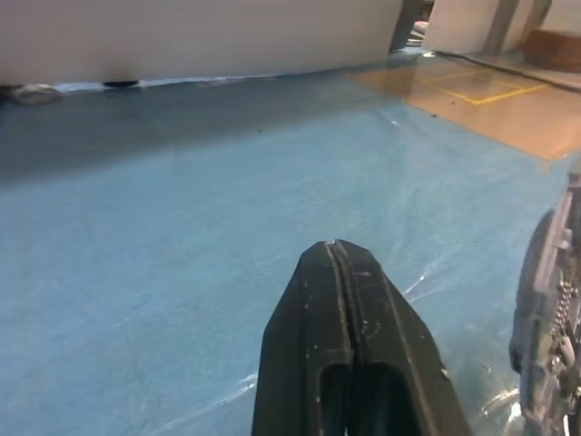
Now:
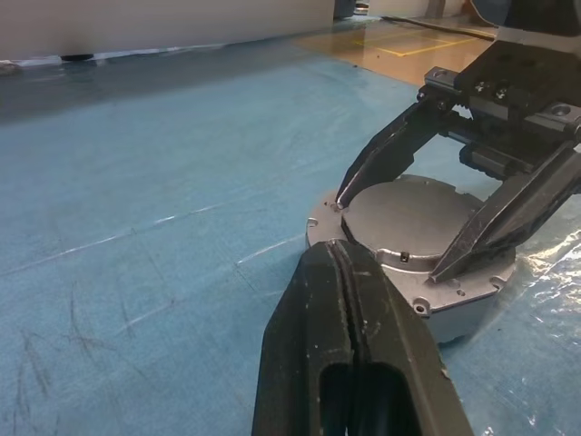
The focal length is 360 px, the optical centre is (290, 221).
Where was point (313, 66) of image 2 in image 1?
[385, 112]
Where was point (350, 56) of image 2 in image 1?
[421, 101]
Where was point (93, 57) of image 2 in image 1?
[138, 84]
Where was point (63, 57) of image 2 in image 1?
[105, 83]
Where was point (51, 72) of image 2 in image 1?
[93, 101]
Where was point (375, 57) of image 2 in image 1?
[449, 104]
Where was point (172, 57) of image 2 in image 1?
[225, 89]
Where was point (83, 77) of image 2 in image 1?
[130, 110]
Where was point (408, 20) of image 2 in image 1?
[463, 56]
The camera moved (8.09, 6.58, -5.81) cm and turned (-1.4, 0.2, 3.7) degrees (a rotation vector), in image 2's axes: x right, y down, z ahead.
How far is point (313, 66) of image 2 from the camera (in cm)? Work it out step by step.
In image 1: (385, 112)
Lens distortion: small
Corrected for the turn = (385, 112) rotated by (1.4, -0.2, -3.7) degrees = (377, 97)
Disparity in x = 377 - 313 = 64 px
Pixels from centre = 377 - 290 = 87 px
Depth = (focal length * move right - pixels from centre * move ahead) / disparity = (360 * 8.09 - 87 * (-5.81)) / 64 = (2912.4 - (-505.47)) / 64 = 3417.87 / 64 = 53.4 cm
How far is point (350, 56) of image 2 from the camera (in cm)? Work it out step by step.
In image 1: (421, 101)
Lens distortion: small
Corrected for the turn = (421, 101) rotated by (1.4, -0.2, -3.7) degrees = (412, 83)
Disparity in x = 412 - 350 = 62 px
Pixels from centre = 412 - 290 = 122 px
Depth = (focal length * move right - pixels from centre * move ahead) / disparity = (360 * 8.09 - 122 * (-5.81)) / 62 = (2912.4 - (-708.82)) / 62 = 3621.22 / 62 = 58.4 cm
